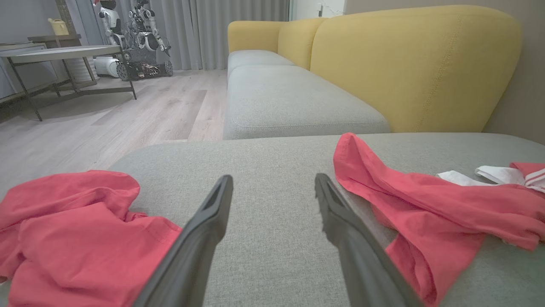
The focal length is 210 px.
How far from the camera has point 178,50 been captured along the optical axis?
322.7cm

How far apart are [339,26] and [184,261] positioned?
4.506 ft

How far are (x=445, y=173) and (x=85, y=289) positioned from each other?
45.2 centimetres

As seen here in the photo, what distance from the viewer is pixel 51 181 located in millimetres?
233

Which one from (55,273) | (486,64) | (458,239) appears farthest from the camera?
(486,64)

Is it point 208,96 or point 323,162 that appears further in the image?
point 208,96

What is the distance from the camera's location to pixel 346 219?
76mm

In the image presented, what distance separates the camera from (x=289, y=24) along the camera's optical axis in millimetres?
2118

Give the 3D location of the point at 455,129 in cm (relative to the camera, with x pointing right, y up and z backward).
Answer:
(60.8, 10.9, -67.1)

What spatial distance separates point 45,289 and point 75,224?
0.057 meters

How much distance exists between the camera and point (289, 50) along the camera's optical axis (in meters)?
2.030

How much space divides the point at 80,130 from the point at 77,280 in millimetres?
1658

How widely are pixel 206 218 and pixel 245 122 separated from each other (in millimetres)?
587

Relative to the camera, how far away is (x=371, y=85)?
2.782 ft

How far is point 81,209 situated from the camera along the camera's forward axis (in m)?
0.206

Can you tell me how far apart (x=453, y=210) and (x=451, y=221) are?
1.3 cm

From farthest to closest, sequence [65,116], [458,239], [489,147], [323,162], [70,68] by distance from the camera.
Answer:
[70,68] → [65,116] → [489,147] → [323,162] → [458,239]

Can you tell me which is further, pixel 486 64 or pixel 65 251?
pixel 486 64

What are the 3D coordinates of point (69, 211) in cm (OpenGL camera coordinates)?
(-20.7, -5.0, -20.2)

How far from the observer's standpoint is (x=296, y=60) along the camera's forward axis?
1827mm

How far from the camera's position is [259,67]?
1.355 m

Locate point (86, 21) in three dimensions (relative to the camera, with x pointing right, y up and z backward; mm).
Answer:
(-2684, 2028, -2817)

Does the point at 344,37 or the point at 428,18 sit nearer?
the point at 428,18
